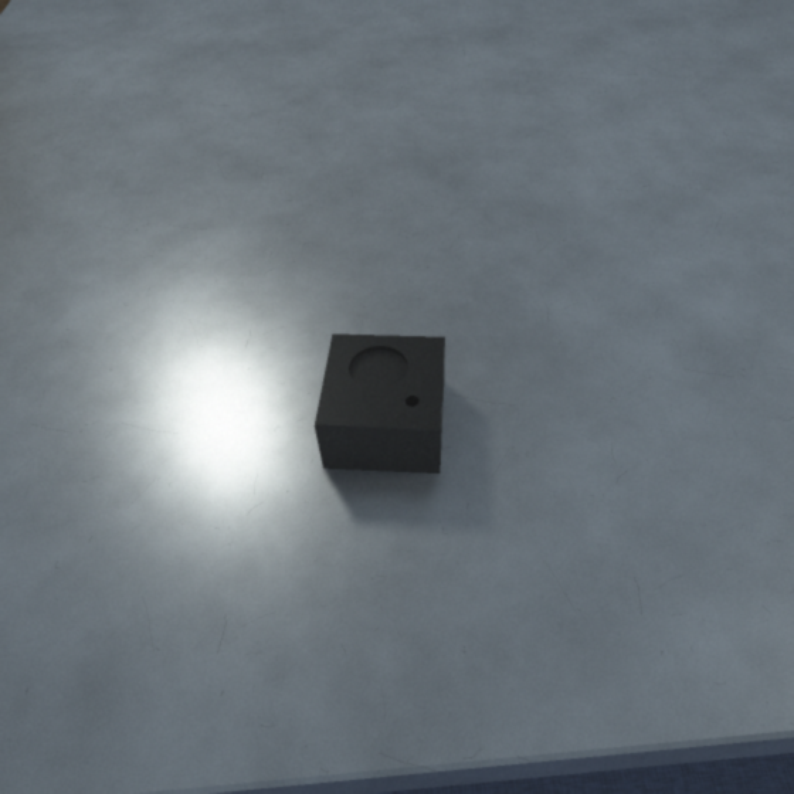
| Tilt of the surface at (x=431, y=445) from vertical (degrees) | 0° |
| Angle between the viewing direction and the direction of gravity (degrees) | 40° |
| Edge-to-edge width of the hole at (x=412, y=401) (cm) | 0.7 centimeters |
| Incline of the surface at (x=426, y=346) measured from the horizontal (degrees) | 0° |
